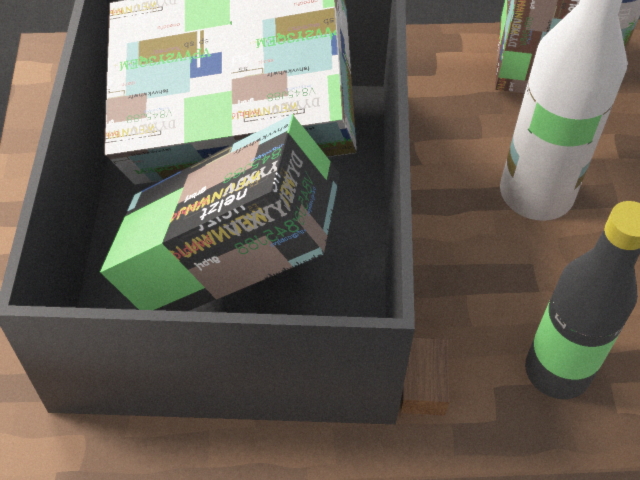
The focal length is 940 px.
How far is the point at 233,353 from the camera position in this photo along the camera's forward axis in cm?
71.0

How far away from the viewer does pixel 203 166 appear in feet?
2.534

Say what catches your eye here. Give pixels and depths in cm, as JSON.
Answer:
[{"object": "bottle", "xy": [587, 309], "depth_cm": 70.9}]

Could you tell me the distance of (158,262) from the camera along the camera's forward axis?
73.0 centimetres

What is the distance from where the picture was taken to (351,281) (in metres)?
0.888

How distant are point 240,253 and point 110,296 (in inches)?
8.50

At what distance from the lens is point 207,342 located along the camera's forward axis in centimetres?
69.7

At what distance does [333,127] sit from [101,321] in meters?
0.243

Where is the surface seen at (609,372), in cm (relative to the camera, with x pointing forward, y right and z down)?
(84.1, 25.8, 11.8)

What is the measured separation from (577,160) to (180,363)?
1.325 ft

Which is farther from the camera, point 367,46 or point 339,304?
point 367,46

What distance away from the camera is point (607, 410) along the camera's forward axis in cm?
82.0

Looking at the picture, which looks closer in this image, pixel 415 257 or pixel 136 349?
pixel 136 349

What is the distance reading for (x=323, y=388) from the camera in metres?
0.756

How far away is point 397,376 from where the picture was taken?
0.734m

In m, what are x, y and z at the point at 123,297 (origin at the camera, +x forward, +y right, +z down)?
(0.875, -0.182, 0.053)

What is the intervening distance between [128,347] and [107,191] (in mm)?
278

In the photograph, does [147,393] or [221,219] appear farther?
[147,393]
